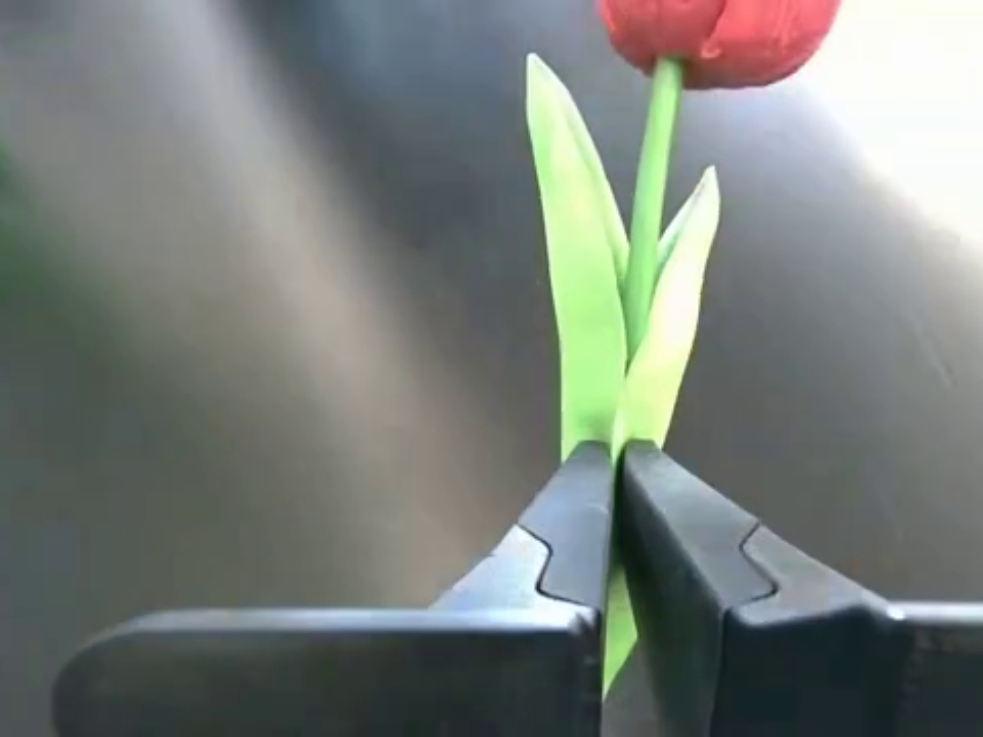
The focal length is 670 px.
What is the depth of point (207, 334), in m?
0.259
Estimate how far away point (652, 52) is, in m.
0.118
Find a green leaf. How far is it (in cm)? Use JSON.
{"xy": [582, 222], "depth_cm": 11.3}
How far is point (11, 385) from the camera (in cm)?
25.6
